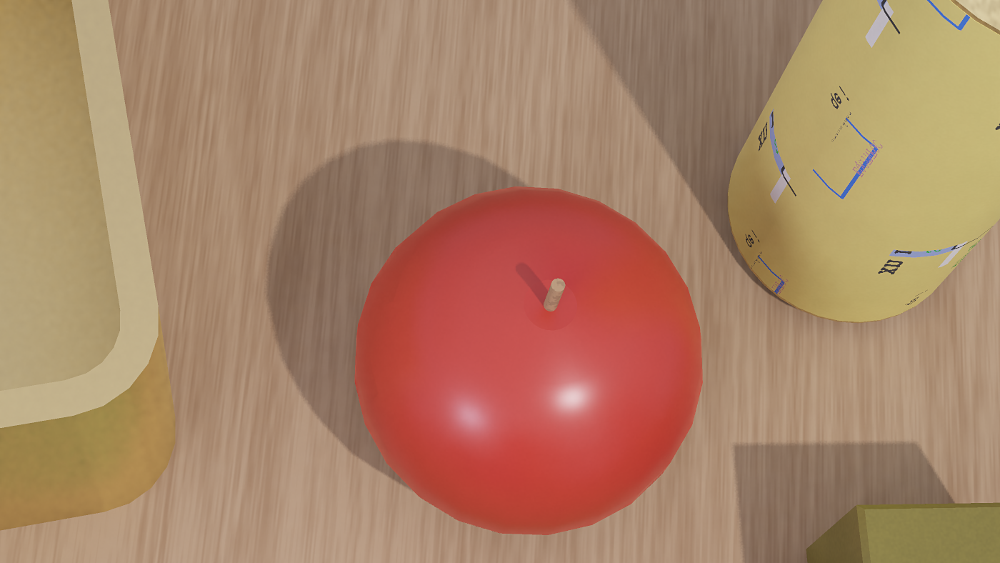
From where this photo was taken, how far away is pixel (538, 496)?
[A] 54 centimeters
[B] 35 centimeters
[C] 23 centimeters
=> [B]
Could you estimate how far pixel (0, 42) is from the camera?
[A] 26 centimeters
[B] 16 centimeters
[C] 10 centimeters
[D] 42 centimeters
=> [D]
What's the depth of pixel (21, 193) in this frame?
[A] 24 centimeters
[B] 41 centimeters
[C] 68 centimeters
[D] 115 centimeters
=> [B]
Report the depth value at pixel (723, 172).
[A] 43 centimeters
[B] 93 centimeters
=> [A]
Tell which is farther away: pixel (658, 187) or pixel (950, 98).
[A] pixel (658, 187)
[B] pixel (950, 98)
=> [A]
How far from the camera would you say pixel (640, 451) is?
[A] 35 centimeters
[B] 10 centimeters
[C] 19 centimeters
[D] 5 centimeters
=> [A]
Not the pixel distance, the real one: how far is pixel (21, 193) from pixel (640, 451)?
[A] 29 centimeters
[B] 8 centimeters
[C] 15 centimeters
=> [C]
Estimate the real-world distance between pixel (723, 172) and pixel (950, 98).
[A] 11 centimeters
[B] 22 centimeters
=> [A]
